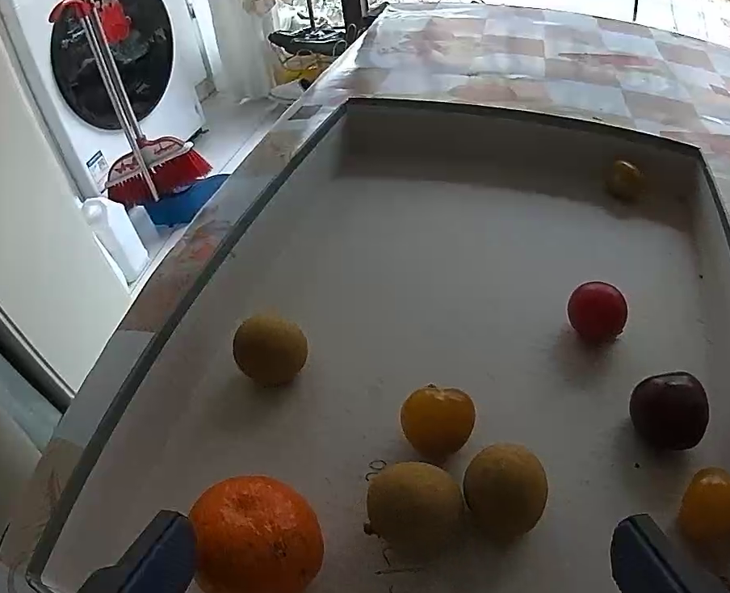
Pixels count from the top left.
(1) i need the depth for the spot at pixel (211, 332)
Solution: 19.0 cm.
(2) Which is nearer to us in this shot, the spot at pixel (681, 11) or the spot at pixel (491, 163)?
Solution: The spot at pixel (491, 163).
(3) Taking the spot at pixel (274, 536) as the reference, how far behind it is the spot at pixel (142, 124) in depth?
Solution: 120.4 cm.
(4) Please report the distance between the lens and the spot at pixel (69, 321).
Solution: 84.7 cm.
